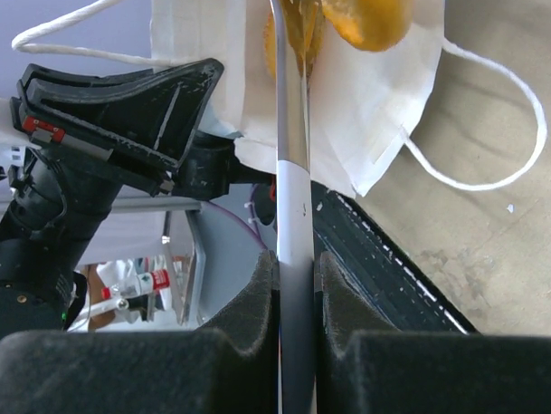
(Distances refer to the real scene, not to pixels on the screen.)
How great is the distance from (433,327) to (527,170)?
0.16m

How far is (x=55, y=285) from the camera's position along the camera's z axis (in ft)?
0.76

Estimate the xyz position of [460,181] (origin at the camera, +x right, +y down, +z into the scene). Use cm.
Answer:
(15.0, -2.1, 30.5)

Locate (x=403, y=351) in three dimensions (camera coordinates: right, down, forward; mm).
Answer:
(11, 12, 32)

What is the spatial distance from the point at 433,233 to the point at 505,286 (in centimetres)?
7.5

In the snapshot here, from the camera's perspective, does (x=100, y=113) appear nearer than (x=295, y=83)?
No

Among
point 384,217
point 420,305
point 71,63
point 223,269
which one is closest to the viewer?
point 420,305

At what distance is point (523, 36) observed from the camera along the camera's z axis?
25.4cm

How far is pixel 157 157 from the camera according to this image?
27.8 cm

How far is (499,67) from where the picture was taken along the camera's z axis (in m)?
0.27

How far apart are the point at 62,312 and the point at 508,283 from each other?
29.6 centimetres

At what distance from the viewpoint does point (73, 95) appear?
23.9 cm

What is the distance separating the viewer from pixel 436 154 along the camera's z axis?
326 mm

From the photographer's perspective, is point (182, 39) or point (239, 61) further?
point (239, 61)

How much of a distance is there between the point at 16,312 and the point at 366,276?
306 mm

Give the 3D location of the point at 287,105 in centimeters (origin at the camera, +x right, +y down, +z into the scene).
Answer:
(0.5, -4.0, 15.6)

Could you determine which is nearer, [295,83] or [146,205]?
[295,83]

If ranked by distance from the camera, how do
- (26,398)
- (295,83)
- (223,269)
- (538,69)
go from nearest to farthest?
(26,398), (295,83), (538,69), (223,269)

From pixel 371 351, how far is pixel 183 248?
96.6 centimetres

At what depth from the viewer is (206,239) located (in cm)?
85.7

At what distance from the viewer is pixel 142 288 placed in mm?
1291

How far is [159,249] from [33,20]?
76.5 cm

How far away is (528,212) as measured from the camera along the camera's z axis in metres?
0.26
